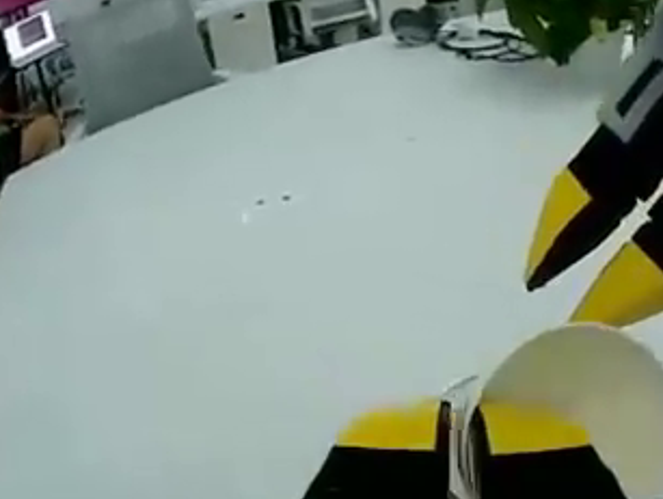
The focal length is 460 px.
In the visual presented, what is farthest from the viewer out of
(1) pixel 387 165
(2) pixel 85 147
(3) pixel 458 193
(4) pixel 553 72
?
(2) pixel 85 147

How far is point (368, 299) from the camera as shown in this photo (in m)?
0.406

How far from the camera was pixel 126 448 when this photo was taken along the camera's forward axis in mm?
330

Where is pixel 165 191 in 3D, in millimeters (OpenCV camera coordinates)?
(-252, -77, 650)

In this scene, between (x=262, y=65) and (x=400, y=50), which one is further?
(x=262, y=65)

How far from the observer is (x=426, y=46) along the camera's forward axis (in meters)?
0.995

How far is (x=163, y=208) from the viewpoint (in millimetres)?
613

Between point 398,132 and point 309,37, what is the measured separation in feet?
7.861

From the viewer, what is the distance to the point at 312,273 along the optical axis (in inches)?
17.66

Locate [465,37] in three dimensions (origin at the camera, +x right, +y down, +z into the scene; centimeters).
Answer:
(31.2, -52.1, 100.4)

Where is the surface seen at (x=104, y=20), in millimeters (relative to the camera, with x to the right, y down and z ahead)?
(-783, -671, 1213)

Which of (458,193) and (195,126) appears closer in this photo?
(458,193)

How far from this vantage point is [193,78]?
1.398 m

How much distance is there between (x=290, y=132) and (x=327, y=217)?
26.0 cm

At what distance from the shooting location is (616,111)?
0.482 feet

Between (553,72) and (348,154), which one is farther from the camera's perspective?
(553,72)

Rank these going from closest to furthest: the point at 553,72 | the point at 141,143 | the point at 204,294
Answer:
the point at 204,294
the point at 553,72
the point at 141,143

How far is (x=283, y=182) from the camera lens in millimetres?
598

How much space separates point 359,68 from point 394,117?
303 mm

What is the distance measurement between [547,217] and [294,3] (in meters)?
2.976

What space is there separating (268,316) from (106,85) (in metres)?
1.216

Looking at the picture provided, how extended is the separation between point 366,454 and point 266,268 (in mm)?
385

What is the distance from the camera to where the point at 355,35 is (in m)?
2.804
